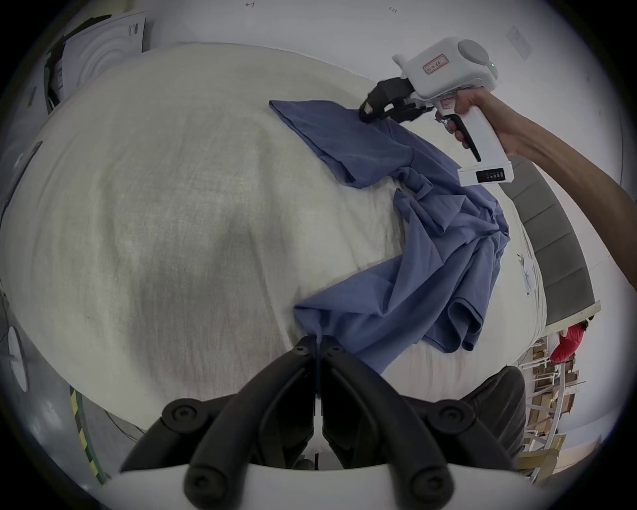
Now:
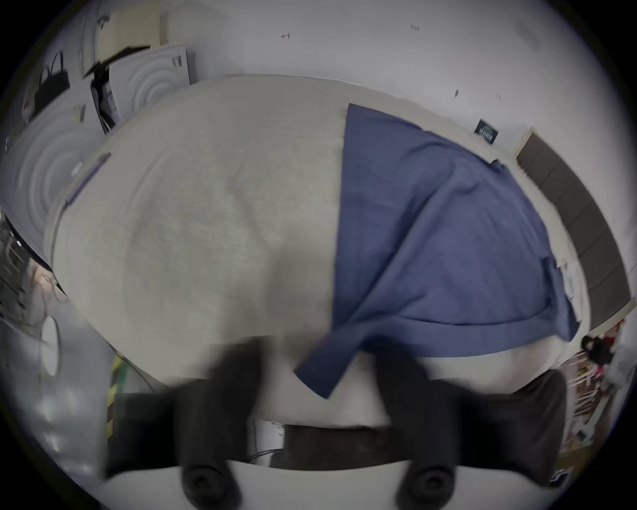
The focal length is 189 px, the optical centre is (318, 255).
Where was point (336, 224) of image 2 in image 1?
moved
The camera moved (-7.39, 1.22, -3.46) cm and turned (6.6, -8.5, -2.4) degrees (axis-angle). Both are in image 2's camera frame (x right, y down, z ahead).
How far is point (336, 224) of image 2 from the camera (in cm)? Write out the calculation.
Same point in image 1: it moved, so can't triangulate
Depth by eye ≈ 15.7 cm
